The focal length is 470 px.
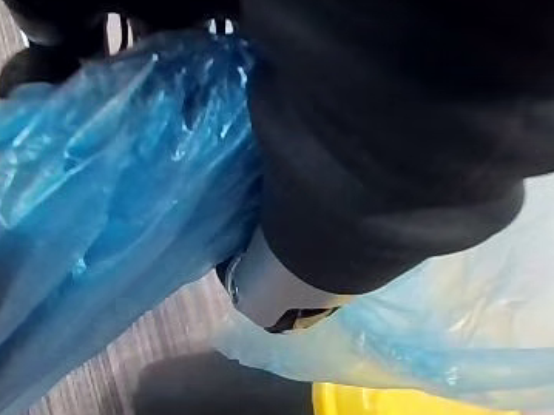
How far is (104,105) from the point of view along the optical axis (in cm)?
9.1

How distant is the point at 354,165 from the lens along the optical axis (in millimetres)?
73

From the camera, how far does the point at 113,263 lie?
10.1cm

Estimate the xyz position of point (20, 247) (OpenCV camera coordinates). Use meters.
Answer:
(-0.050, 0.008, 0.090)

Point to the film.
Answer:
[81,224]

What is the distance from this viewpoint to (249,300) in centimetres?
12.1

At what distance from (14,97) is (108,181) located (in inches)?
0.93

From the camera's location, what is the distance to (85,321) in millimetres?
104

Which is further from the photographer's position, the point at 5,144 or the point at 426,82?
the point at 5,144

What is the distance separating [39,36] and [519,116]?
0.298 ft

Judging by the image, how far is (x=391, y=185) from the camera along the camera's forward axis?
7.2 centimetres

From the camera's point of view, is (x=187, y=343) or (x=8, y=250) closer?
(x=8, y=250)

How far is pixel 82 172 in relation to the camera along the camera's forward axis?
9.1 centimetres

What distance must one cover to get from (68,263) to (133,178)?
0.02 m

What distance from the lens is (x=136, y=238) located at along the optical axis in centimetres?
10.1

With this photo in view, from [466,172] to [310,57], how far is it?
27mm

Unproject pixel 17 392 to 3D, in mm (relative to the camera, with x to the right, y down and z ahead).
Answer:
(-57, 41, 100)

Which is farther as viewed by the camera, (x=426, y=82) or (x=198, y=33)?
(x=198, y=33)
